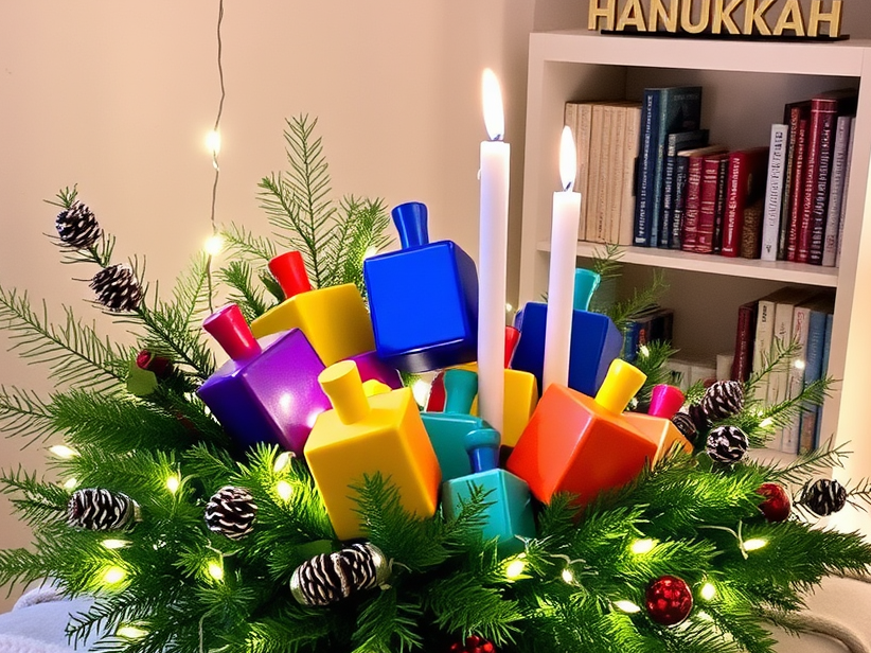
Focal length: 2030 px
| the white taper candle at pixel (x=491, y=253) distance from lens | 1.56 metres |
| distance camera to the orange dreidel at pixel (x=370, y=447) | 1.43 metres |
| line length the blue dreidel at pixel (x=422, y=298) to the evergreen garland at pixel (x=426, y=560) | 0.26 metres |
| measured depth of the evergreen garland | 1.43 metres |
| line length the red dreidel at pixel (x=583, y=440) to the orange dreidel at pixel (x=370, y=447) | 0.17 metres |
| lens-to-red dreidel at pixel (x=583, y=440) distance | 1.49 metres |
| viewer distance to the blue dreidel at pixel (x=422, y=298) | 1.60 metres |
